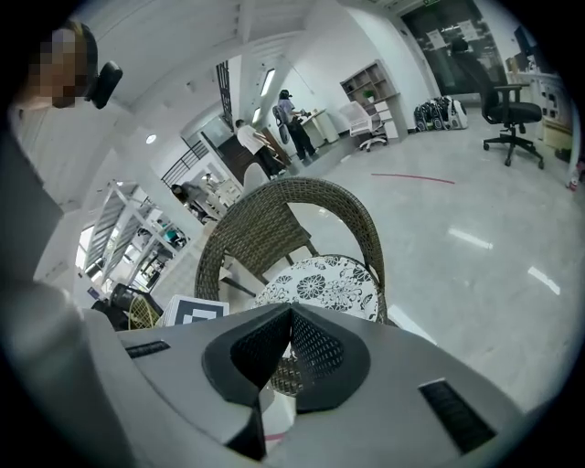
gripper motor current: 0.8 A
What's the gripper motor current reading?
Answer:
The gripper motor current is 0.8 A.
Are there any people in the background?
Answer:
Yes, a few people are visible toward the back of the room.
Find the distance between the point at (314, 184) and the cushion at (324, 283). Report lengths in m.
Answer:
approx. 0.26 m
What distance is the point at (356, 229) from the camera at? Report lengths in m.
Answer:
approx. 0.30 m
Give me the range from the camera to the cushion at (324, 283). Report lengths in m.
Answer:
approx. 0.35 m
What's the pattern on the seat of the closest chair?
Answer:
It has a black floral print on white.
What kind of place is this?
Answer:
An indoor office or workspace
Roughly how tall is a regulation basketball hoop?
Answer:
10 feet, about 3.05 m
